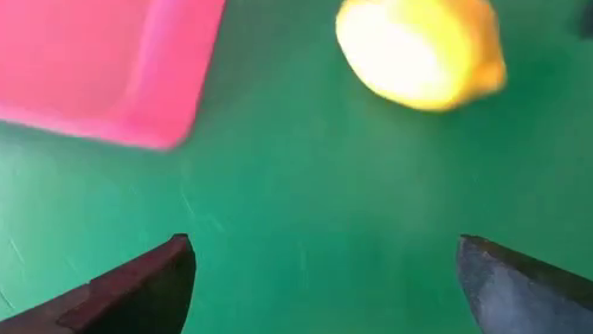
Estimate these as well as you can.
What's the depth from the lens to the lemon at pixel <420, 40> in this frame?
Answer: 5.6 in.
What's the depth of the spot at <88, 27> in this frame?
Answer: 8.9 in.
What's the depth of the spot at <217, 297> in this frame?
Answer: 7.4 in.
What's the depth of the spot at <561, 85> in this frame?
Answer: 7.1 in.
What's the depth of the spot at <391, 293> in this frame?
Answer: 7.0 in.
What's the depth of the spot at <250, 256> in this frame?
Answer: 7.5 in.
